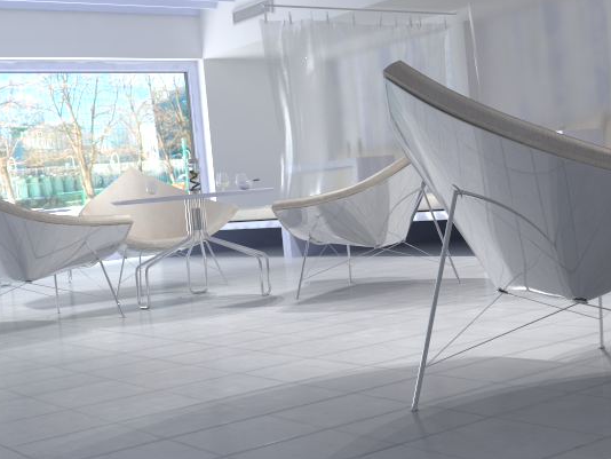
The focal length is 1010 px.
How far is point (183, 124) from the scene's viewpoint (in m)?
12.6

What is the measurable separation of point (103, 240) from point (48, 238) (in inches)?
10.3

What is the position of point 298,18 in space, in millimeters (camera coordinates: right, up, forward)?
(-66, 1924, 9255)

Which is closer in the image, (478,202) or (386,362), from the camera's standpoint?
(478,202)

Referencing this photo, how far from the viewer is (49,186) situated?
38.1 feet

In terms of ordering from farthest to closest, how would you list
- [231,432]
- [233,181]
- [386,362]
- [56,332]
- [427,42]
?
[233,181]
[427,42]
[56,332]
[386,362]
[231,432]

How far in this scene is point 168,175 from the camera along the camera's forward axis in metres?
12.5

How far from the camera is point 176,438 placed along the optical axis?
2.16 m

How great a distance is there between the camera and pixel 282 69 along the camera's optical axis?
791cm

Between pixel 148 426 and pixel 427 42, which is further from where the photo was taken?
pixel 427 42

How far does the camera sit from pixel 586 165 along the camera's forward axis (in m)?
1.91

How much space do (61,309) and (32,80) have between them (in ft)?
22.0

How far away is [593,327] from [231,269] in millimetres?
4393

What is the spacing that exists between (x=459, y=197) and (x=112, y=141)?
10.2 metres

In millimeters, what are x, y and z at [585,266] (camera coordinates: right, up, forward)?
(574, -75, 2059)

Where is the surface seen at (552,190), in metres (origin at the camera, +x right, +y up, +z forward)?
(0.49, 0.08, 1.99)

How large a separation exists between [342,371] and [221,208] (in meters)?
3.46

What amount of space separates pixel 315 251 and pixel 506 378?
5.57m

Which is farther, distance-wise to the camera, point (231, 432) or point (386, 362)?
point (386, 362)

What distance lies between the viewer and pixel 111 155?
12.0m

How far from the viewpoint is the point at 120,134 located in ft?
39.7

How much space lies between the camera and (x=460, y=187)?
2199 mm

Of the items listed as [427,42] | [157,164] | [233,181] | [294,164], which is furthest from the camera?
[157,164]
